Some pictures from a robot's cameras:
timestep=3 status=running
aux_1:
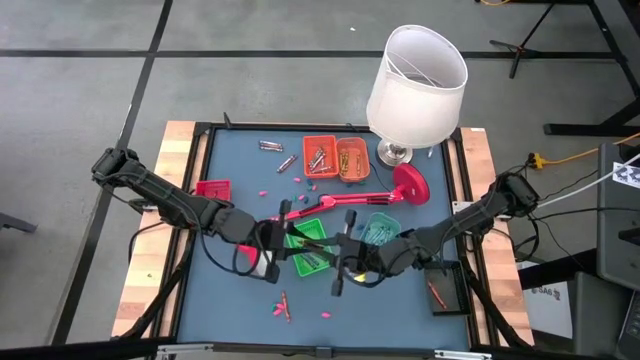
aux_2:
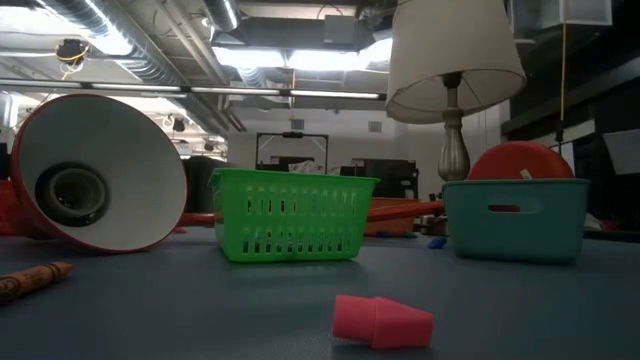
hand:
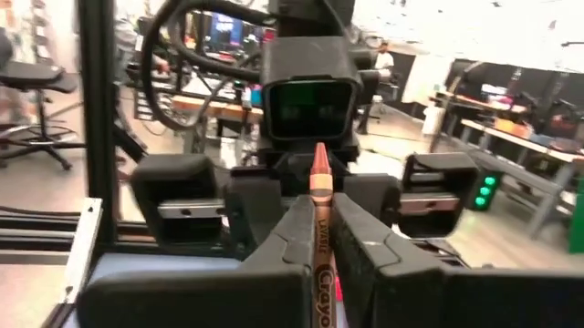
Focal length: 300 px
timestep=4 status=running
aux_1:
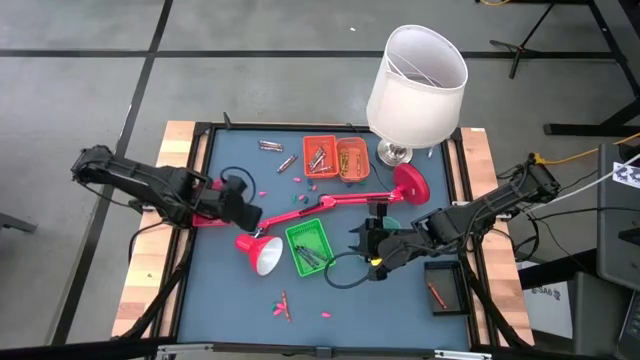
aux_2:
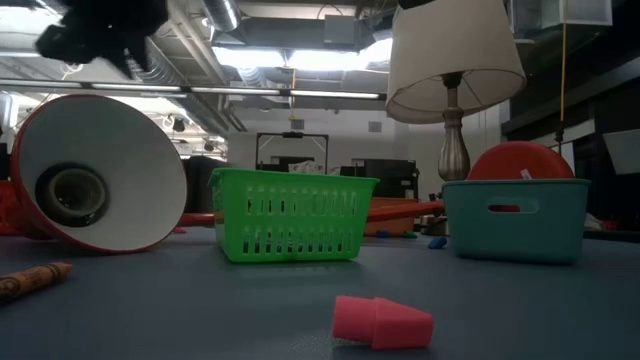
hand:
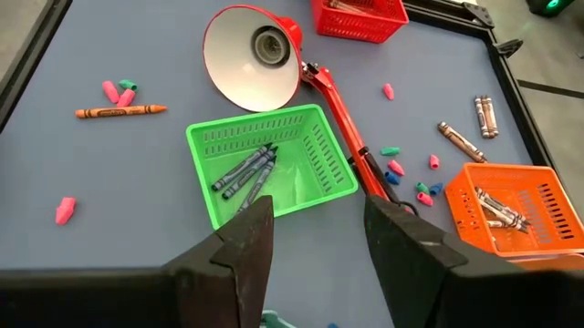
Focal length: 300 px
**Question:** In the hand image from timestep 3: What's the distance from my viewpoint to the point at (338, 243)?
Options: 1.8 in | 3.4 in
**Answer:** 3.4 in

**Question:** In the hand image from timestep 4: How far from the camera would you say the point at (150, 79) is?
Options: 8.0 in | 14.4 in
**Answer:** 14.4 in

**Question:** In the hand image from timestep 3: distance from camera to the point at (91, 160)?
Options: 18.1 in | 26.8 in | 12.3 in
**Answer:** 18.1 in

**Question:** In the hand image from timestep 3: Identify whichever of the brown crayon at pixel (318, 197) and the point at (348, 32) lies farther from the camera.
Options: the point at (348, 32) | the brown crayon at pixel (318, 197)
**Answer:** the point at (348, 32)

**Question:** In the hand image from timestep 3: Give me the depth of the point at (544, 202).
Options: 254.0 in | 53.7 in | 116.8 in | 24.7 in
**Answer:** 116.8 in

